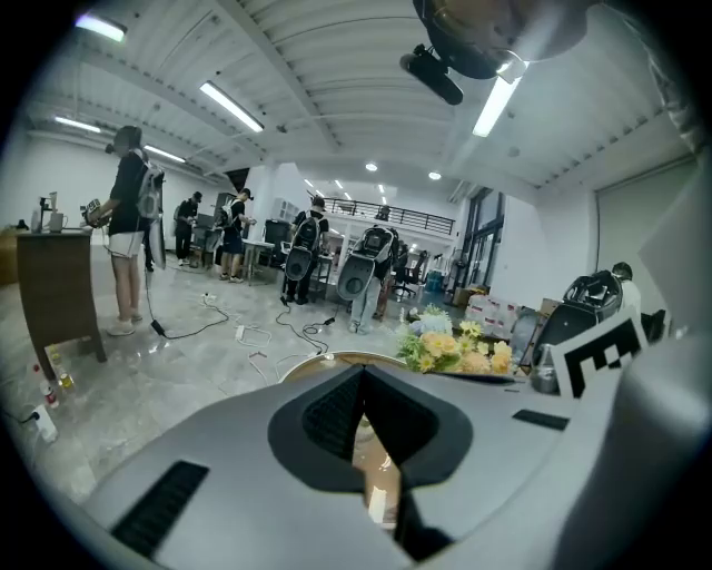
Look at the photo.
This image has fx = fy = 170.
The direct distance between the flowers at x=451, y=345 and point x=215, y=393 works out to 1097 mm.
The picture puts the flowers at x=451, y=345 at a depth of 245 mm.
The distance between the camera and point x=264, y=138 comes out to 2349 mm.
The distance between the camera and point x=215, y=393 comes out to 632 mm.
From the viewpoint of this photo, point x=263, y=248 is 2814 mm away.
